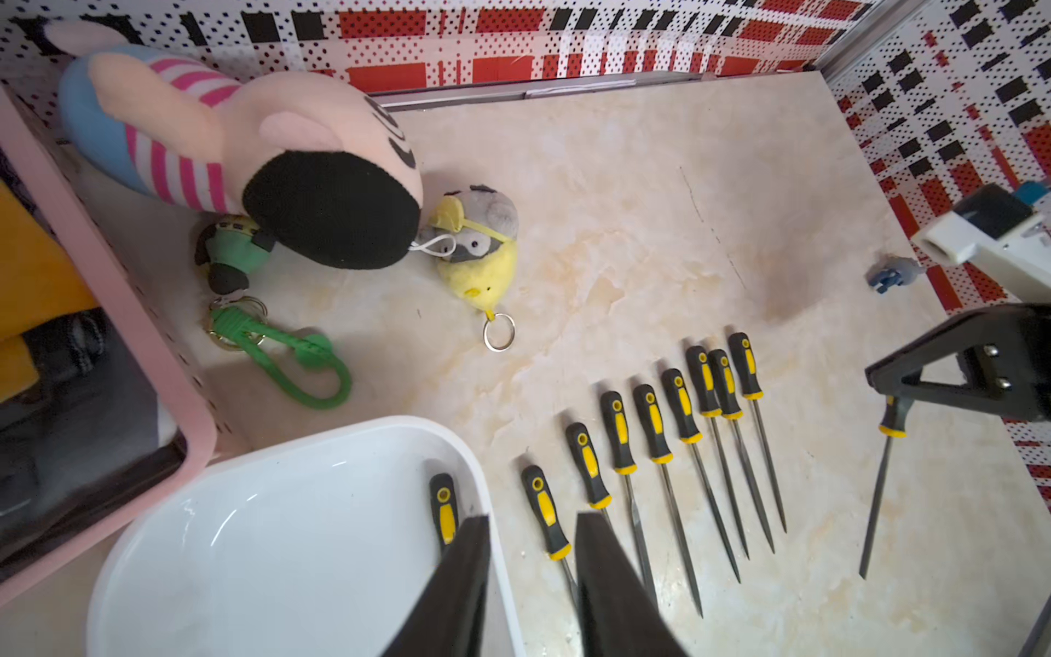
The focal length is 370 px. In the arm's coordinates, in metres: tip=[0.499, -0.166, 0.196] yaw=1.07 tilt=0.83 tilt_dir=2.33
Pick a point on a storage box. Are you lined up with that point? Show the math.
Storage box: at (256, 541)
Spot straight below the gripper: (451, 484)
Error right in the picture ≈ -0.110 m
Error up in the picture ≈ -0.027 m
Picture right, in the arm's axes = (cos(yaw), sin(yaw)) = (cos(1.07), sin(1.07)) = (0.480, 0.877)
Picture up, in the arm's axes = (-sin(yaw), cos(yaw)) = (-0.877, 0.480)
Move = error right × picture right + error up × picture up = -0.110 × (0.480, 0.877) + (-0.027) × (-0.877, 0.480) = (-0.029, -0.109) m
Target = tip + move = (0.499, -0.166) + (-0.029, -0.109) = (0.470, -0.275) m
Length of the move = √((-0.029)² + (-0.109)²) = 0.113 m
Lined up (within 0.02 m)? 0.113 ≥ 0.02, so no
